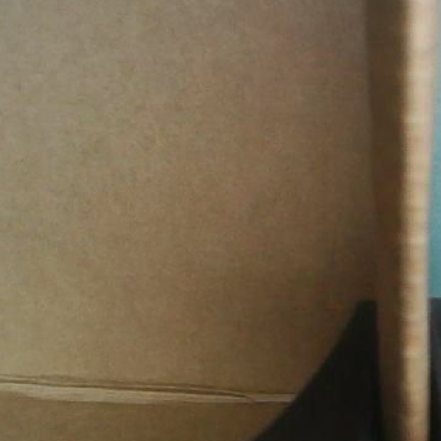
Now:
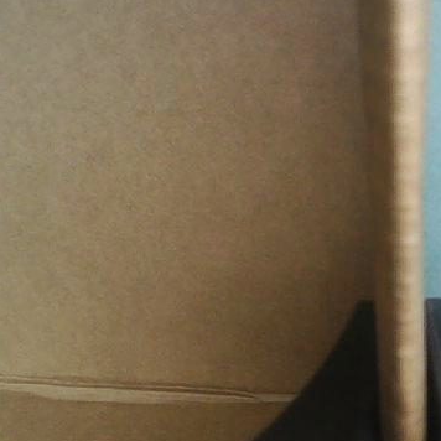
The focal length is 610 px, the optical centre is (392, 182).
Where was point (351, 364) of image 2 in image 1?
on the gripper
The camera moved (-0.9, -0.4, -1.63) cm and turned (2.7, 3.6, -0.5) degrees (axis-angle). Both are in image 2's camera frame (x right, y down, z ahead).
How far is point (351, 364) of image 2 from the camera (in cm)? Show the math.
Same point in image 1: it moves with the camera, so can't triangulate
Estimated depth ~ 9.3 cm
